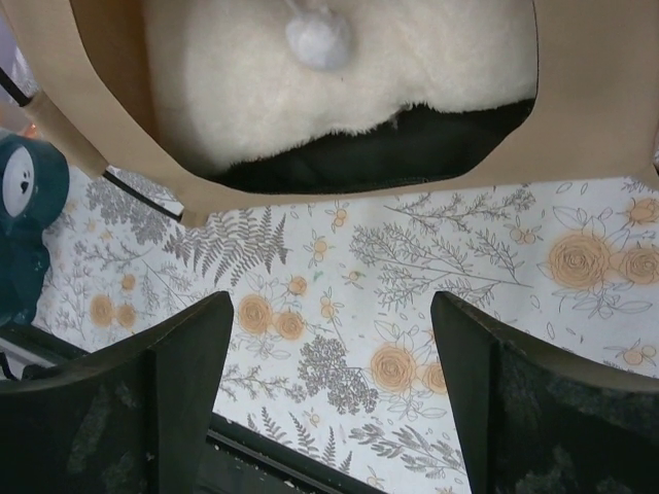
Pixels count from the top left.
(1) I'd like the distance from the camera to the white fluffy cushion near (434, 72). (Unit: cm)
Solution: It's about 26.9 cm away.
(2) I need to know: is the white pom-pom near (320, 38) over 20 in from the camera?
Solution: No
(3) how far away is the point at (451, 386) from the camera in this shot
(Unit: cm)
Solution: Roughly 12.7 cm.
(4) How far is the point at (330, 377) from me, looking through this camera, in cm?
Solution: Looks like 37.4 cm.
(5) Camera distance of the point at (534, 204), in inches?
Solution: Its depth is about 12.4 in.
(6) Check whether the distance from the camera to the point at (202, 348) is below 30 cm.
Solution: Yes
